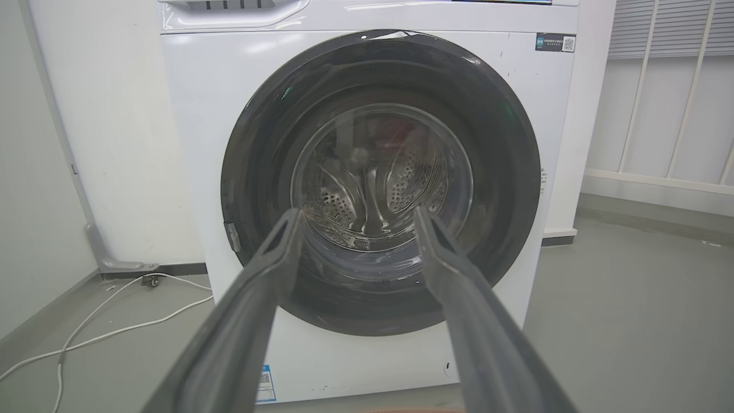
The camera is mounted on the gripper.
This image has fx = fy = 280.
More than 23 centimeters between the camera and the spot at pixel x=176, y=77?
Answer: yes
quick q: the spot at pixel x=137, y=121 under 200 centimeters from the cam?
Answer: yes
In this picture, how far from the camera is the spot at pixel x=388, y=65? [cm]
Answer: 38.0
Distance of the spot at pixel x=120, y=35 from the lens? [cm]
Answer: 83.5
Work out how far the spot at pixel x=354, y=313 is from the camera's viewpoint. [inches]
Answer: 20.1
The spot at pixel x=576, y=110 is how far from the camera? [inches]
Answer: 42.5
